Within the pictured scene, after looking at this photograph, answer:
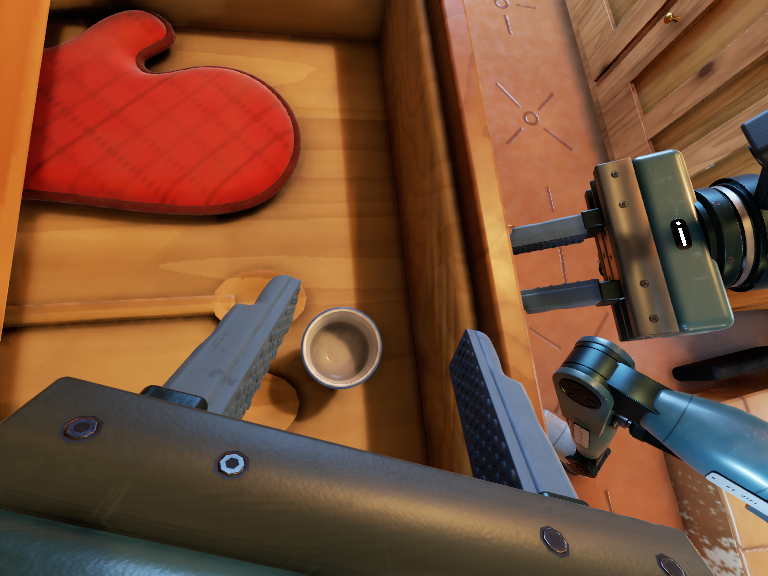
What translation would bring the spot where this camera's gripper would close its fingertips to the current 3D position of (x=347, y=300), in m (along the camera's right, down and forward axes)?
(-0.027, -0.005, 0.151)

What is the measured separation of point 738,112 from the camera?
2.914ft

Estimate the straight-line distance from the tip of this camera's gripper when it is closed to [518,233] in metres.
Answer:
0.155

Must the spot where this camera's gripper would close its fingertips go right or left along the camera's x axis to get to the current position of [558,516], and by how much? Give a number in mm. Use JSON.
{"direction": "right", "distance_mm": 31}

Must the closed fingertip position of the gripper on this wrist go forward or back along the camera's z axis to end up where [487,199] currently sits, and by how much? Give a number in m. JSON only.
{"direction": "forward", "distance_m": 0.052}

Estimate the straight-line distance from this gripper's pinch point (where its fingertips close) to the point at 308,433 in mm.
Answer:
159

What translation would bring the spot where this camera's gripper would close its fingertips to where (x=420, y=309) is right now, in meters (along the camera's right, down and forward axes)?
(0.029, 0.001, 0.130)

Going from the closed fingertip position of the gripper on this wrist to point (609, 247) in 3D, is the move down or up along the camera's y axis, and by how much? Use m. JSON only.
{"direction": "up", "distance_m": 0.041}

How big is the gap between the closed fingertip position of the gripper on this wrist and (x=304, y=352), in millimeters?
90

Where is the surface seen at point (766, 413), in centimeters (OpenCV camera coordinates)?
(102.4, 33.6, 101.3)

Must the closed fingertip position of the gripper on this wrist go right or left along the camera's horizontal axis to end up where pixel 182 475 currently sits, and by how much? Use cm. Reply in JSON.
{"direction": "left", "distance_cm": 2.5}

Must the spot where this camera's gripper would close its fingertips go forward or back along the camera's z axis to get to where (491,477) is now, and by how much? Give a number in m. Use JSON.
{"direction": "back", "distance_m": 0.053}

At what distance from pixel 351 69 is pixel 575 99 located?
135.2cm

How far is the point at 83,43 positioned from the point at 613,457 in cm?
134.2

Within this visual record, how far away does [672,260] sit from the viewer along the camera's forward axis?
218 mm

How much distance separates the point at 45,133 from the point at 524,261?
1.132 m

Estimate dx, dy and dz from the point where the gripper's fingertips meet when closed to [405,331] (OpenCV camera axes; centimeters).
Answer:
(2.0, 2.0, 15.3)

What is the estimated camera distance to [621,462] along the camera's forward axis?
1.063 m

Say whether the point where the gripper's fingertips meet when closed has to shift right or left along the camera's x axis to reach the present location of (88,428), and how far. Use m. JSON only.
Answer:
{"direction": "left", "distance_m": 0.038}

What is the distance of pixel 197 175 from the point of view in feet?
0.915
